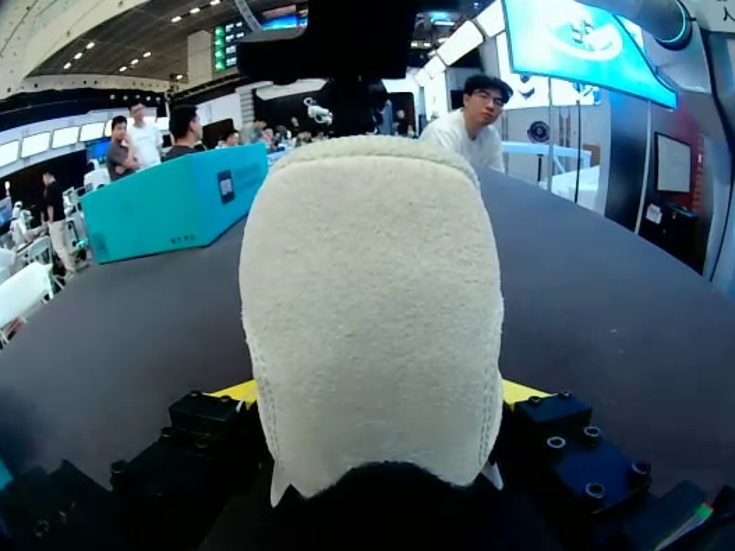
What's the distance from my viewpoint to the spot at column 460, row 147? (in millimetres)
1188
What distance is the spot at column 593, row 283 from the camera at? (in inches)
8.3
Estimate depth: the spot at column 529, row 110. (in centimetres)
327.8
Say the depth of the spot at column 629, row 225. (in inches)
52.5
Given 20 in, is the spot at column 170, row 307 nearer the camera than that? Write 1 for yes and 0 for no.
1
